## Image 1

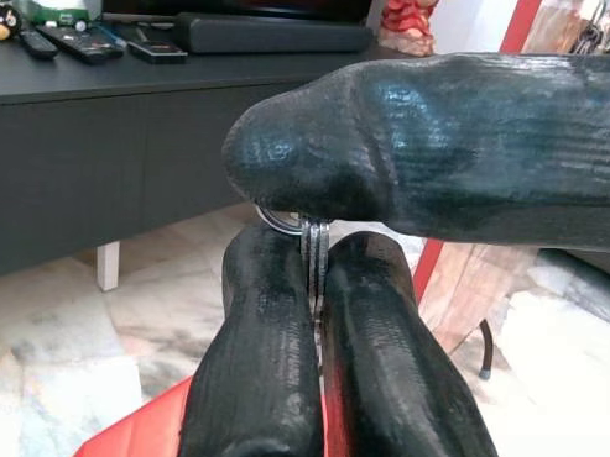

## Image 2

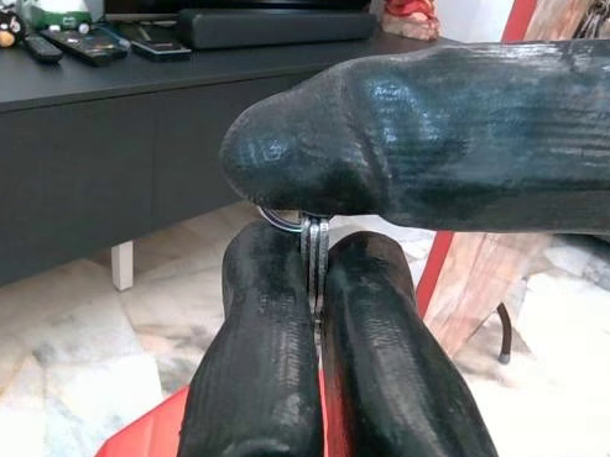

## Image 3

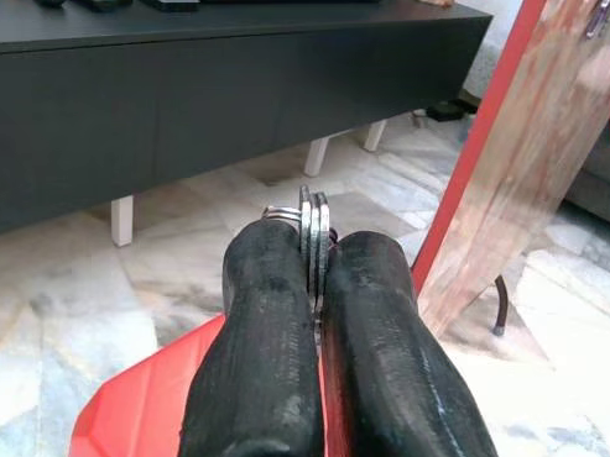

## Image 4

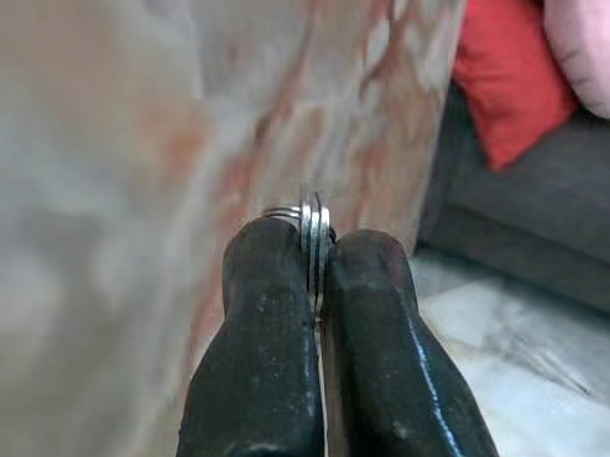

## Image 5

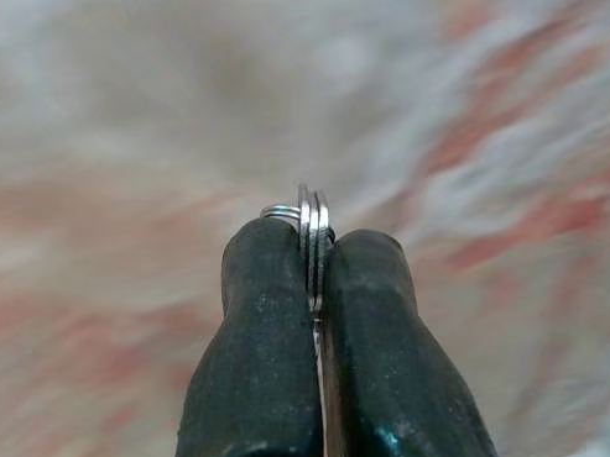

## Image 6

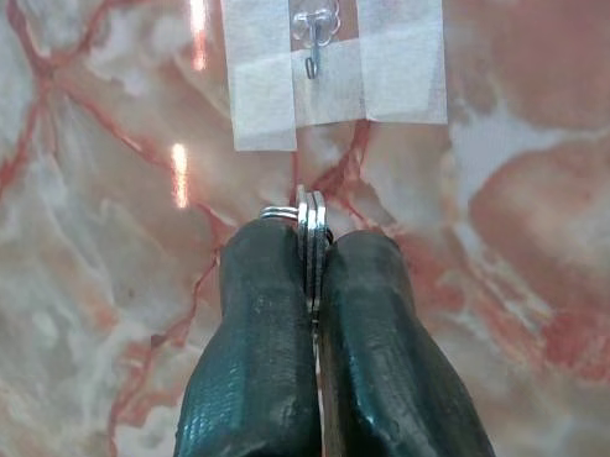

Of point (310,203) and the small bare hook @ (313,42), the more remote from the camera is the small bare hook @ (313,42).
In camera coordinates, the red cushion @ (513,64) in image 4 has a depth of 966 millimetres.
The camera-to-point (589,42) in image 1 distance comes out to 602 millimetres.
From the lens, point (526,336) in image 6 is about 230 millimetres away.
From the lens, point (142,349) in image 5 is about 313 millimetres away.
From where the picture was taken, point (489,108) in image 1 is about 70 millimetres away.
